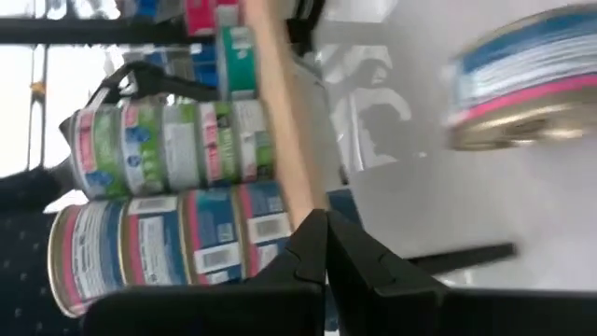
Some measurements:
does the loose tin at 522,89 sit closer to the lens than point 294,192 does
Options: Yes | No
Yes
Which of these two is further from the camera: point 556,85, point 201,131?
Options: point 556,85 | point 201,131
point 201,131
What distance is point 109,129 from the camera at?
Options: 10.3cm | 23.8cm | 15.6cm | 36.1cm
23.8cm
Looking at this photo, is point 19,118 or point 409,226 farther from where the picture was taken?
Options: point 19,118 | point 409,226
point 19,118
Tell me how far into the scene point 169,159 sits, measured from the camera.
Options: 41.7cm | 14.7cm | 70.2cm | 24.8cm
24.8cm
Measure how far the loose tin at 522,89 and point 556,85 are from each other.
1.1cm
